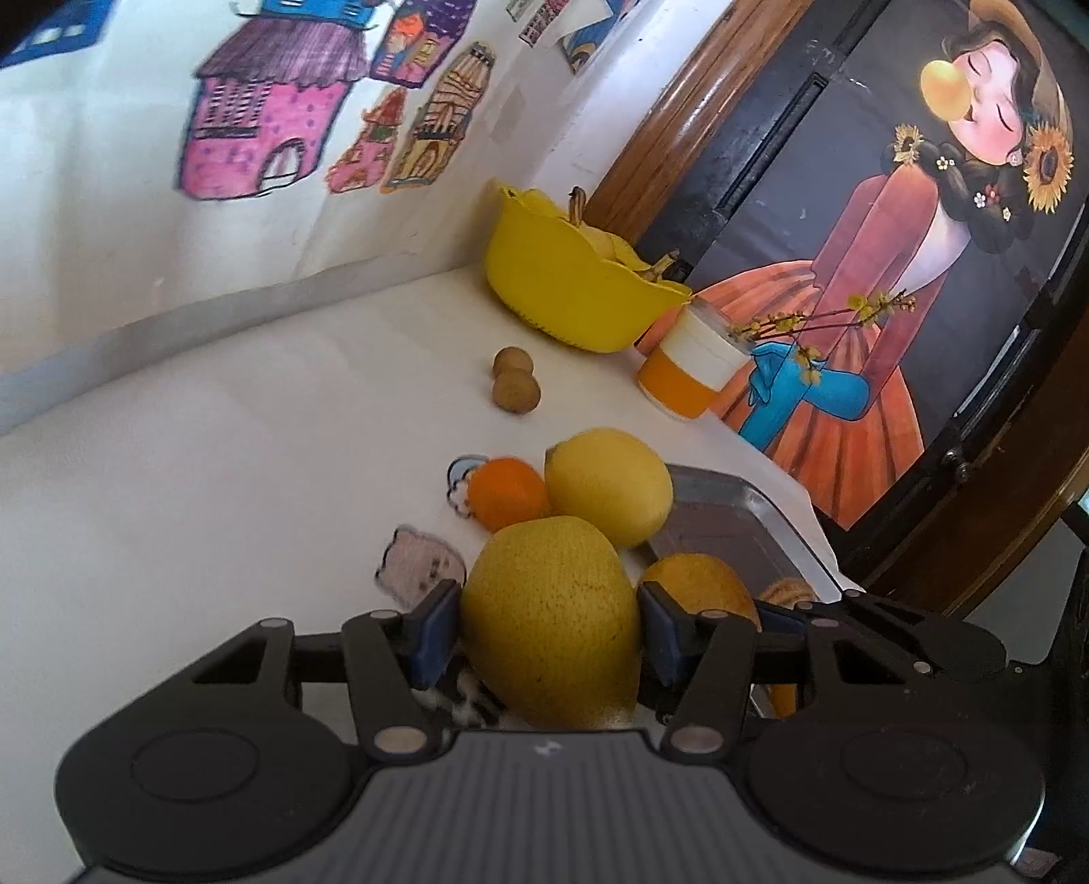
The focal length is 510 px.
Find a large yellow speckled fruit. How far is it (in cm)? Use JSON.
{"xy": [552, 619], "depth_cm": 12.2}
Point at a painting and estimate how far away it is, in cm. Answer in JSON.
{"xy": [885, 273], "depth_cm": 66.4}
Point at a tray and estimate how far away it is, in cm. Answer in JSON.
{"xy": [729, 524], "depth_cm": 35.1}
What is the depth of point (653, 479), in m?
0.223
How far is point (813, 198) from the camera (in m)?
0.634
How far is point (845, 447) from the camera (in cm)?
82.8
